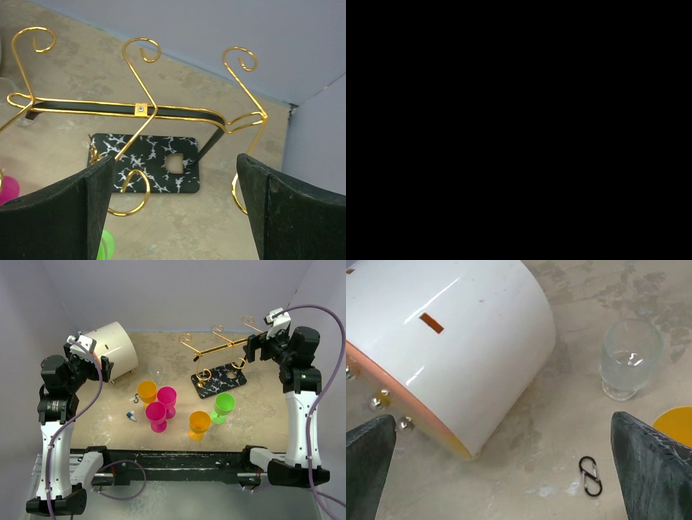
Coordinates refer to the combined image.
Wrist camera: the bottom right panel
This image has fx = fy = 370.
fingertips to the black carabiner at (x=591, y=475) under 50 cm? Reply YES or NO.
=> YES
